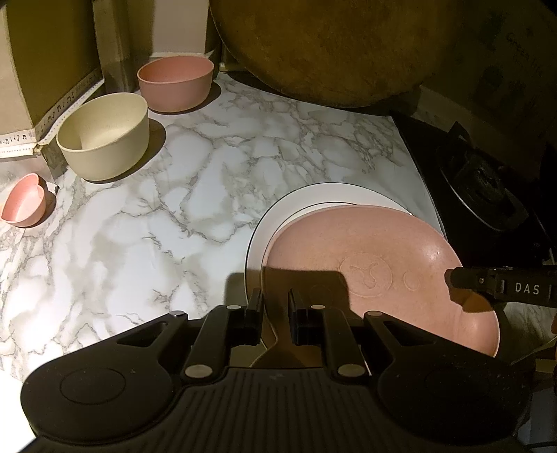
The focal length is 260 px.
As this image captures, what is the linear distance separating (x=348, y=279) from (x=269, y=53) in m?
0.343

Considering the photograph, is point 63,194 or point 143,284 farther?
point 63,194

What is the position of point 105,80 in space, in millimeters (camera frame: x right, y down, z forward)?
(-241, -213, 263)

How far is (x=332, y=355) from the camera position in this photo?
0.218 feet

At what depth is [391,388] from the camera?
5.0 centimetres

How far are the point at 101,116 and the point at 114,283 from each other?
8.63 inches

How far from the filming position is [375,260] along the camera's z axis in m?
0.211

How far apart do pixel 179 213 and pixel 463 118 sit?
0.733 m

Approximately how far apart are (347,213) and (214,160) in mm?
171

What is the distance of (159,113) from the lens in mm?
326

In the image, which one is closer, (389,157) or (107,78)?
(107,78)

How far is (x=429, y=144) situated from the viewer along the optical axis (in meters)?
0.421

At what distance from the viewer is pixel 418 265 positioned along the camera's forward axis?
0.692 ft

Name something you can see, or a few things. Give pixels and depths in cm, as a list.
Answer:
- pink plate [383, 251]: 21.3 cm
- counter [174, 209]: 24.6 cm
- bowls [104, 136]: 27.6 cm
- white plate [279, 216]: 21.7 cm

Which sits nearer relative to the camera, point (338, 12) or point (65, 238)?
point (65, 238)

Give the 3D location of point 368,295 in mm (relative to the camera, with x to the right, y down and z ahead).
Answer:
(76, 52, 201)

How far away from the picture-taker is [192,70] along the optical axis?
347mm

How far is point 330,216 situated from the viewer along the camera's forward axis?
7.97 inches
